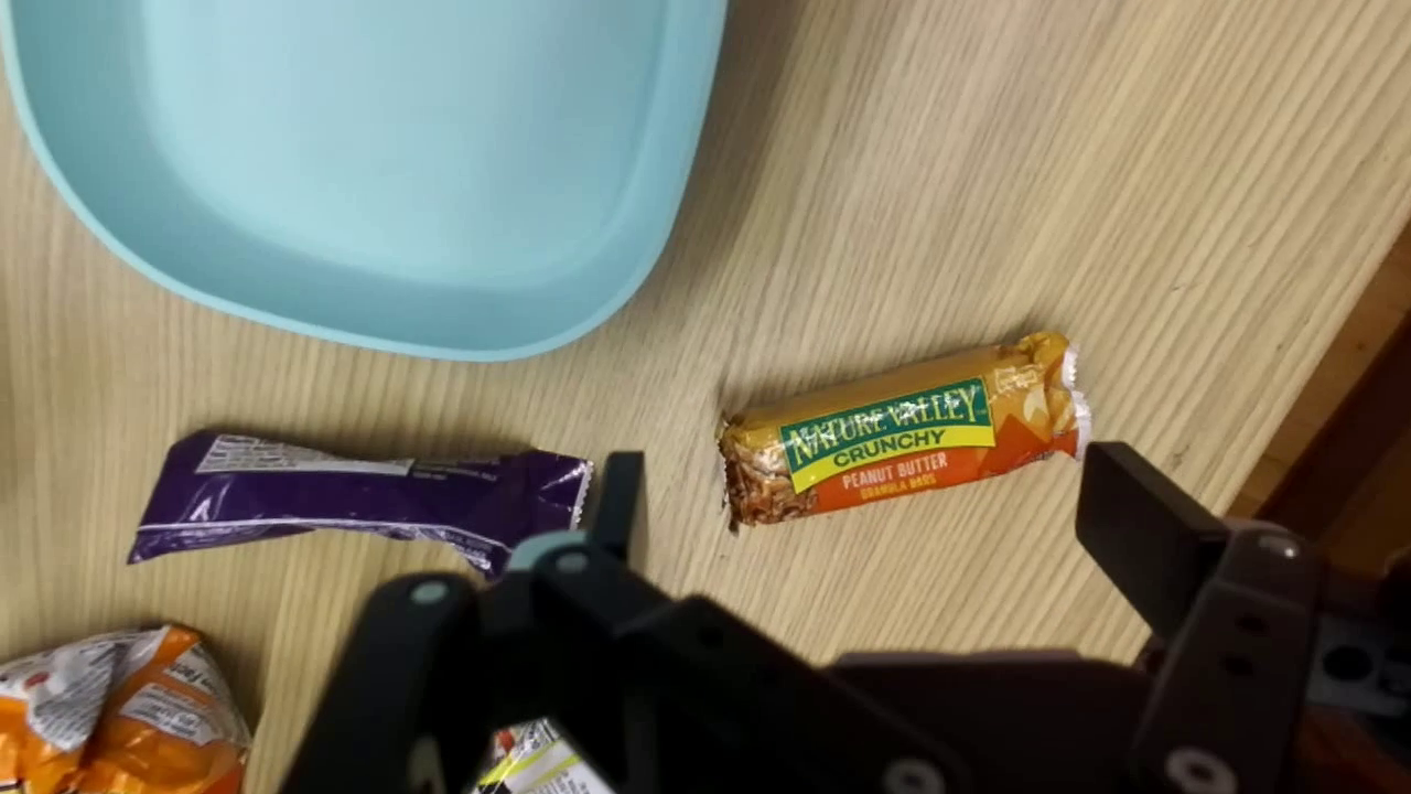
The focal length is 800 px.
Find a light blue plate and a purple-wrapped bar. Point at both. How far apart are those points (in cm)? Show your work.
Light blue plate: at (407, 164), depth ≈ 25.2 cm
Purple-wrapped bar: at (352, 497), depth ≈ 25.5 cm
Offset across the image ≈ 10.6 cm
Depth offset = 25.5 - 25.2 = 0.3 cm
Straight-line distance = √(offset across the image² + depth offset²) = √(10.6² + 0.3²) = 10.6 cm
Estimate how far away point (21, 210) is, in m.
0.258
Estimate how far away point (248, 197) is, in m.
0.255
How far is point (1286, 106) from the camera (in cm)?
24.8
